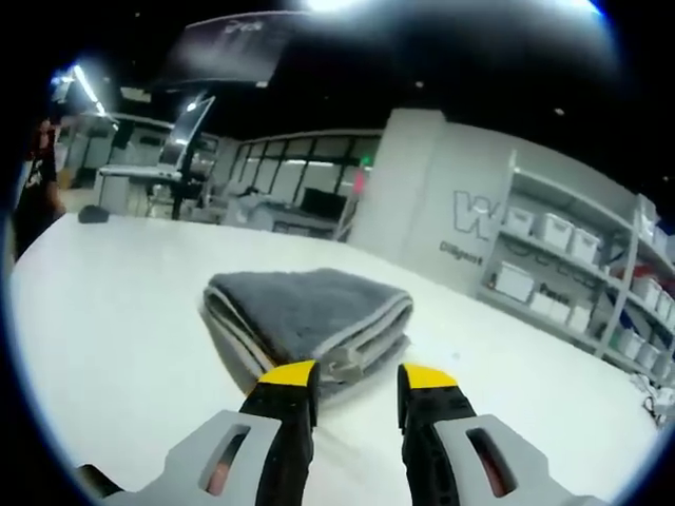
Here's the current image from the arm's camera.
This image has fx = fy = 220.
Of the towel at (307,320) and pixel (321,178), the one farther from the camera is pixel (321,178).
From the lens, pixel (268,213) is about two hundred eight centimetres away.
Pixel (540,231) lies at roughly one hundred forty centimetres from the camera.
